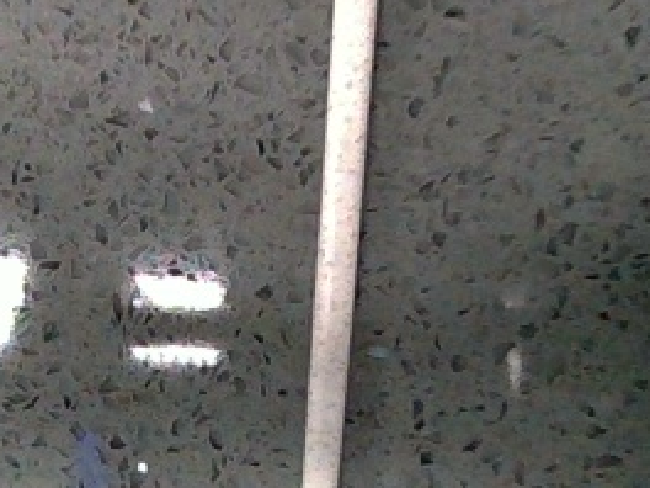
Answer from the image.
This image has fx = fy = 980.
i need the depth for the chopstick located at column 355, row 45
In meters, please. Leave out the unit. -> 0.135
Depth estimate for the surface at column 230, row 141, please. In meters, please. Leave out the unit. -> 0.141
What is the distance between the camera and the surface at column 272, row 33 in meters? Leave out the unit. -> 0.138
Could you estimate how far the surface at column 72, row 151 is from the camera in meters? Leave out the unit. -> 0.140
Range to the surface at column 136, row 292 in meters? Leave out the unit. -> 0.144
How far back from the lens is the surface at column 486, row 92 in meters? Leave out the unit. -> 0.141
